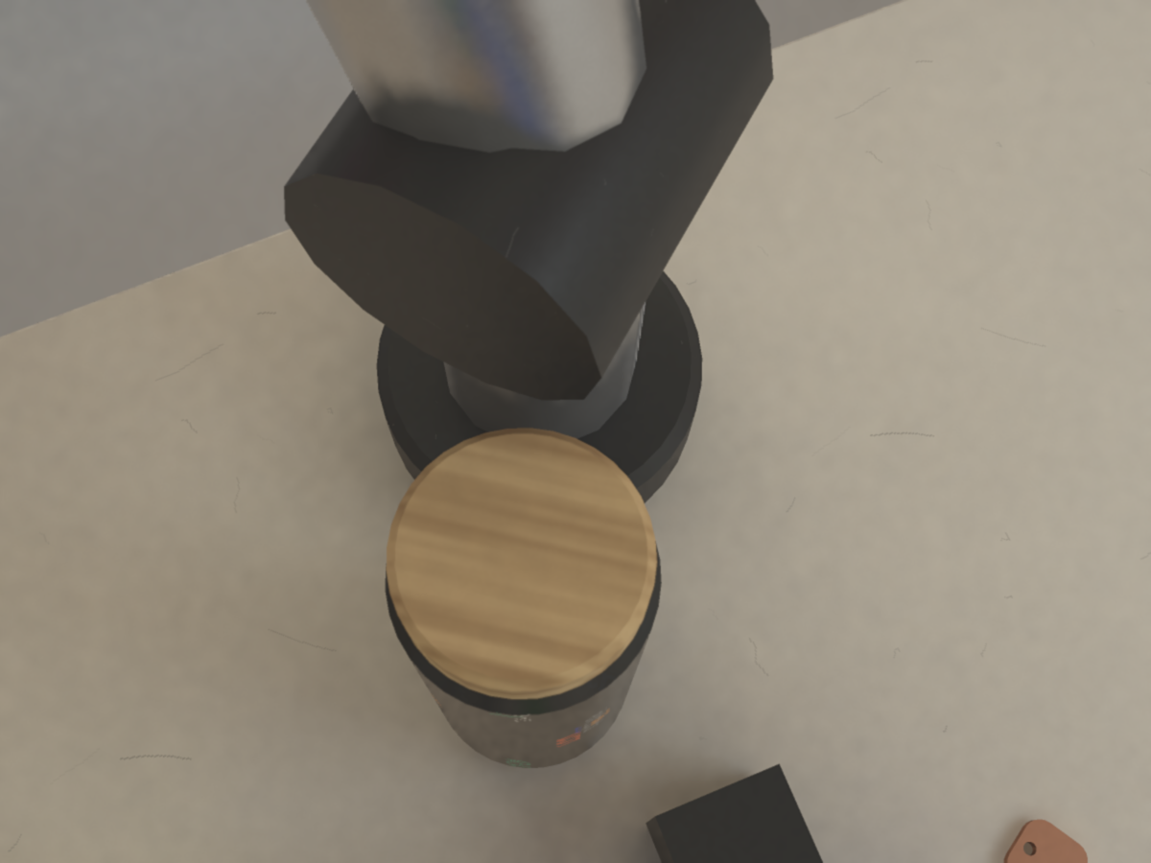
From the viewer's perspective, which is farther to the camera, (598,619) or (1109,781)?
(1109,781)

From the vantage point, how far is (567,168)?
248 mm

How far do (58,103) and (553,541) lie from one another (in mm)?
396

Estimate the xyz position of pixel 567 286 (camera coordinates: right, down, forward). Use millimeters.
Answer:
(-2, -28, 248)

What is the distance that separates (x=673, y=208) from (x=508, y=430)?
0.06m

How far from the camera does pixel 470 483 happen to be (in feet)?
0.88

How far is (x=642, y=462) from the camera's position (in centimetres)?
38.9

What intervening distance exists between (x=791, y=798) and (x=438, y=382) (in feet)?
0.53

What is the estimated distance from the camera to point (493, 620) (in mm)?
257

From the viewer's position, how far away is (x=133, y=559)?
0.41 metres

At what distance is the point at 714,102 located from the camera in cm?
27.0

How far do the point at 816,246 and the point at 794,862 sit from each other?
0.703 ft

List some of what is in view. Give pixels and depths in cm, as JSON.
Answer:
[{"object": "jar", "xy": [524, 592], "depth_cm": 26.0}]

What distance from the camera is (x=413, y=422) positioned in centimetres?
39.3

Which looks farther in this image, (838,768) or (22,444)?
(22,444)

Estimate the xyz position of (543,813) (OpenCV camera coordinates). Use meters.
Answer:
(-0.010, 0.116, 0.388)

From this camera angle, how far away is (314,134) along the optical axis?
25.45 inches
